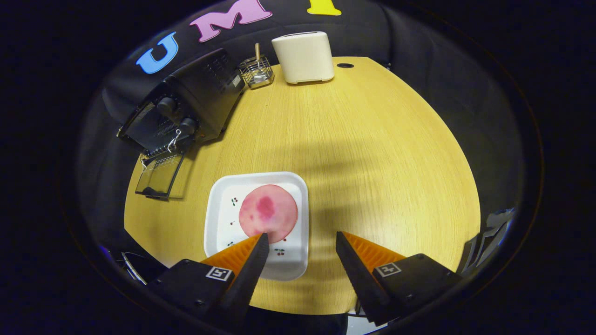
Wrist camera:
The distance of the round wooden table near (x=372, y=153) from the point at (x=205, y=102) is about 302 mm.
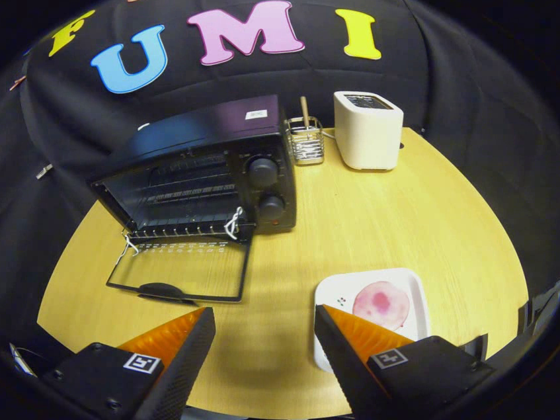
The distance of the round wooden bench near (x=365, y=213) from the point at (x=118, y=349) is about 394 mm.
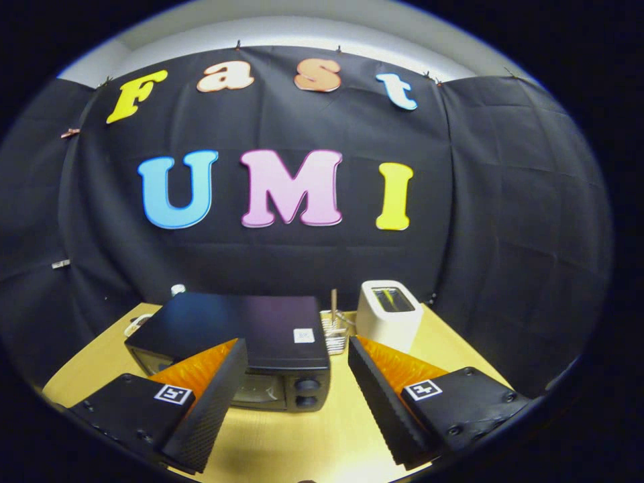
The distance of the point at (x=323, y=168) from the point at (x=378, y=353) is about 813 mm.
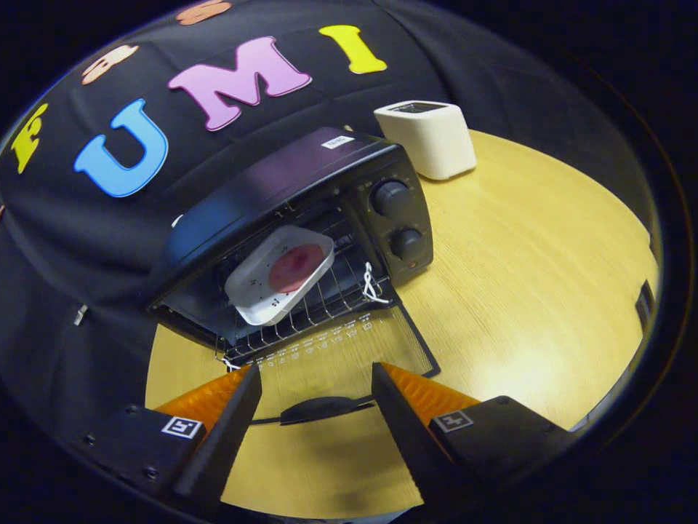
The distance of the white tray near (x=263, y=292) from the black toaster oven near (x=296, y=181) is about 168 mm.
